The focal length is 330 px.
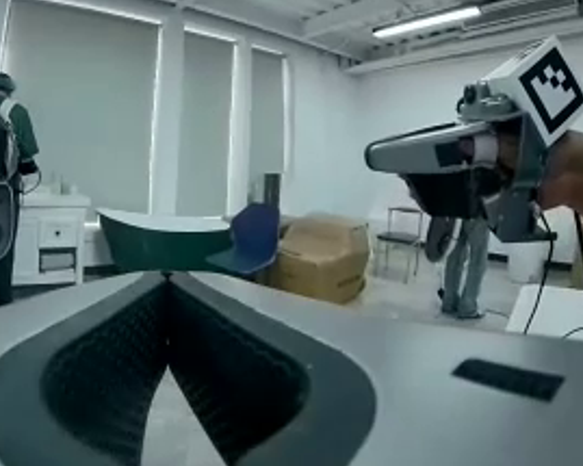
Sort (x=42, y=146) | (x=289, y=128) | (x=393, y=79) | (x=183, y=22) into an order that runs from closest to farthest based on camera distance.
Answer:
(x=42, y=146) → (x=183, y=22) → (x=289, y=128) → (x=393, y=79)

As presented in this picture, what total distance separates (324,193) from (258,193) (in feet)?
3.80

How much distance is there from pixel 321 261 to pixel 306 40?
10.201 feet

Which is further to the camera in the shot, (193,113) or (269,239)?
(193,113)

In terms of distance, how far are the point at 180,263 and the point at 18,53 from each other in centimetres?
242.1

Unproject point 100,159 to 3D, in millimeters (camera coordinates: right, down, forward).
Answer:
(-1798, -621, 2731)

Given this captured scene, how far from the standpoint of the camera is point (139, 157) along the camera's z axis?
3.04 meters

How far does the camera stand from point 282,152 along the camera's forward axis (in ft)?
14.70

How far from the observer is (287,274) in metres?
2.78

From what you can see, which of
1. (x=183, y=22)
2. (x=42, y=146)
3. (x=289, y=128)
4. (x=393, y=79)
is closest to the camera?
(x=42, y=146)

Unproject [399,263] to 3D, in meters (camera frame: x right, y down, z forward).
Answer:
(1.314, 0.397, 4.327)

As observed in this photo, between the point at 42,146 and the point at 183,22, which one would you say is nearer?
the point at 42,146

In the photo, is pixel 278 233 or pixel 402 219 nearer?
pixel 278 233

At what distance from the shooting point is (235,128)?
12.372ft

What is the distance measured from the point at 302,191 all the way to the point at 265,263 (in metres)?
2.28

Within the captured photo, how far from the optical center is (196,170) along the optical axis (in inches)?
139.52

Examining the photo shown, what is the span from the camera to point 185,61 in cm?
311.7

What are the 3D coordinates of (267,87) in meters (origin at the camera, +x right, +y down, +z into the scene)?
(-0.240, -1.869, 4.059)

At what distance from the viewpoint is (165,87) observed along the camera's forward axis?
2.99m

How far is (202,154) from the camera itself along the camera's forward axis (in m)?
3.56

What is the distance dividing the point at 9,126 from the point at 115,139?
1.45 meters

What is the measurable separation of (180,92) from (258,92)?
1.18 m

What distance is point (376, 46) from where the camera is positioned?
495.2 centimetres
